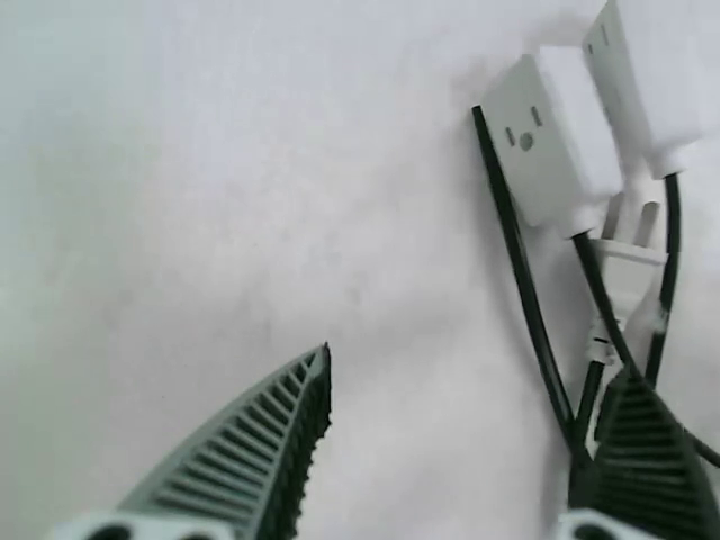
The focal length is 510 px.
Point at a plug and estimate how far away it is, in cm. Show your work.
Position in the image: (548, 126)
Opposite edges: (523, 56), (586, 230)
Apparent size = √((586 - 523)² + (230 - 56)²) = 185 px
Actual size ≈ 5.1 cm
Depth = focal length · actual size / apparent size = 510 · 5.1 / 185 = 14.1 cm
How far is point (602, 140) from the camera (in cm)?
13.7
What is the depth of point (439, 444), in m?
0.152
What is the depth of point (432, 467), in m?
0.152
